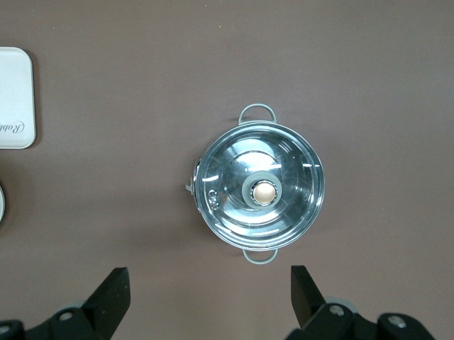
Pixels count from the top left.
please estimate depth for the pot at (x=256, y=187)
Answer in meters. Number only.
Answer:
0.470
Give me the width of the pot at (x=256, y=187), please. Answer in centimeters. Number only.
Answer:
25.6
